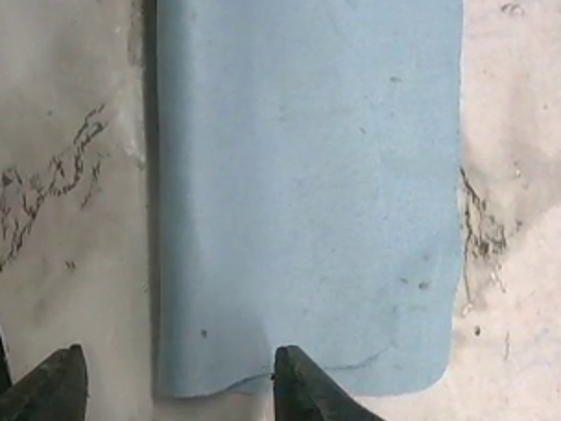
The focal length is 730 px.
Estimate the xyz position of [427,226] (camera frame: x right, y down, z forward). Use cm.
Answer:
(3.4, 0.4, 17.3)

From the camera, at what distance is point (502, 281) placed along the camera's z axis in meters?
0.178

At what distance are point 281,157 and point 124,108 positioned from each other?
3.6cm

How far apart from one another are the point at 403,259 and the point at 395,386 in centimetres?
2.9

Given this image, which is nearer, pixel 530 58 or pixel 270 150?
pixel 270 150

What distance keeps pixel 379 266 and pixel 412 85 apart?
4.3 centimetres

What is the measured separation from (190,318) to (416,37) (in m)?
0.084

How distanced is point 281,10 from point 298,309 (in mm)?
67

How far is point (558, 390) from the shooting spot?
0.589 ft

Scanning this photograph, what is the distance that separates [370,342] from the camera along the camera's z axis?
16.7cm

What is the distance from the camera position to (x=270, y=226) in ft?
0.533

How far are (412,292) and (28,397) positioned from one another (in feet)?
0.312

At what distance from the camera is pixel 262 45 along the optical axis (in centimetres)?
16.4

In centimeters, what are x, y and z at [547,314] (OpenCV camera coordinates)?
(6.4, 2.5, 18.0)

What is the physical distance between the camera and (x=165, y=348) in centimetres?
15.2

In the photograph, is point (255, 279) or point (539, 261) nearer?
point (255, 279)

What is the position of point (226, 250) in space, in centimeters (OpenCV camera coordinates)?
(-1.2, 0.9, 15.9)

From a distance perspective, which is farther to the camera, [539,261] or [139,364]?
[539,261]

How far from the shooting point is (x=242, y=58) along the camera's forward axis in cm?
16.2

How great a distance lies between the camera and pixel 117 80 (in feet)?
0.512

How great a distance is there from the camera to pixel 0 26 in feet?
0.492
